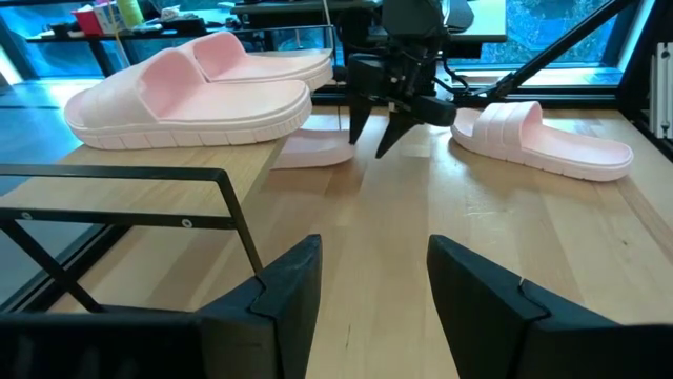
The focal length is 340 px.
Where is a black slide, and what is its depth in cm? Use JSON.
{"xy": [461, 16], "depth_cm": 96.7}
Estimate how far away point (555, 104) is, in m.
0.63
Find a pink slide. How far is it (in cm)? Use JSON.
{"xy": [155, 106], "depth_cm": 29.2}
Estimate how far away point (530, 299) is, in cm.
6.5
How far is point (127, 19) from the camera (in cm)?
217.7
